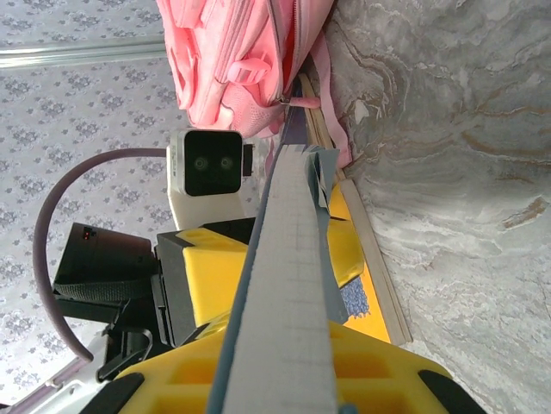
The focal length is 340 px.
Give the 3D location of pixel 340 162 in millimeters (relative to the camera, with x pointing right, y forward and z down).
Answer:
(58, 308, -41)

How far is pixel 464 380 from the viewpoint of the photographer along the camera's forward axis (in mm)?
205

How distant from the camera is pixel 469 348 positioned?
0.196m

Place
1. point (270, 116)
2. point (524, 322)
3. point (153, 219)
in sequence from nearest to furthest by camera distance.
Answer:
point (524, 322)
point (270, 116)
point (153, 219)

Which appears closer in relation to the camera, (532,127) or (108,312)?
(532,127)

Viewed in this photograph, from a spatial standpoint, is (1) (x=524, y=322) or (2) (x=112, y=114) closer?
(1) (x=524, y=322)

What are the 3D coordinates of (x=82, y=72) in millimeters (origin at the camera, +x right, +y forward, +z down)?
(-461, 789, -319)

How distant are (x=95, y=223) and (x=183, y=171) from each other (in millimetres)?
657

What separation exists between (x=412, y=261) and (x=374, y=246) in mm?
44

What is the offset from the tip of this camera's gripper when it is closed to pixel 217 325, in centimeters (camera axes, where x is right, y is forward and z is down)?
(-2.6, 5.0, 1.5)

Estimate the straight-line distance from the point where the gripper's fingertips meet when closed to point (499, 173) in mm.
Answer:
130

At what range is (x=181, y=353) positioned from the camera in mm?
72

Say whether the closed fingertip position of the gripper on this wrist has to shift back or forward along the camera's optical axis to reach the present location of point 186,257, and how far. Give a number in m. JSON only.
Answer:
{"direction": "forward", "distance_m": 0.052}

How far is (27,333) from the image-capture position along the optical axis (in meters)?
0.704

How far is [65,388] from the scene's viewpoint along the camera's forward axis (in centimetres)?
30.3

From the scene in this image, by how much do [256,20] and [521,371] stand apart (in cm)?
27.6

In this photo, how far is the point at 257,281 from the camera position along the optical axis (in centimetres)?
6.5

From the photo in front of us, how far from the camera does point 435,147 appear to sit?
19.3 cm

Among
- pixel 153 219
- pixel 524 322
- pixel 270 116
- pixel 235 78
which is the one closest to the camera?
pixel 524 322

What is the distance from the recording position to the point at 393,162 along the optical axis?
23.5 cm

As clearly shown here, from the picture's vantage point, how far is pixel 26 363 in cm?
69.6

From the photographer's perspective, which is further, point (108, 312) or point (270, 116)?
point (270, 116)

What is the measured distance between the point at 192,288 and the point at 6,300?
2.601 feet

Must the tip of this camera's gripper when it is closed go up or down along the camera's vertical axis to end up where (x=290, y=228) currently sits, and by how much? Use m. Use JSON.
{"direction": "up", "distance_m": 0.030}

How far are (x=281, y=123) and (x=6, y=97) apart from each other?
70.3 centimetres

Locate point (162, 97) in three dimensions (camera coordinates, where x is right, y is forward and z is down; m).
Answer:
(-0.280, 0.819, -0.270)

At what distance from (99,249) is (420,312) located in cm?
23.2
